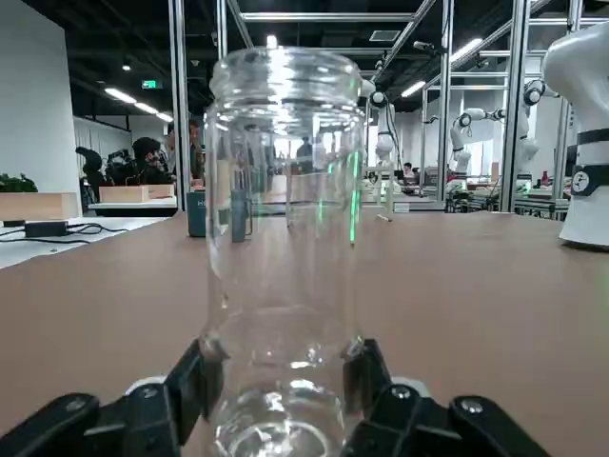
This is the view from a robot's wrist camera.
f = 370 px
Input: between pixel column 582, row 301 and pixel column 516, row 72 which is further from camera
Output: pixel column 516, row 72
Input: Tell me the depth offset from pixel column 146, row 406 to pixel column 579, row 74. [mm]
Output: 534 mm
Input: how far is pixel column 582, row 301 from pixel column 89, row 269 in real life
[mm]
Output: 622 mm
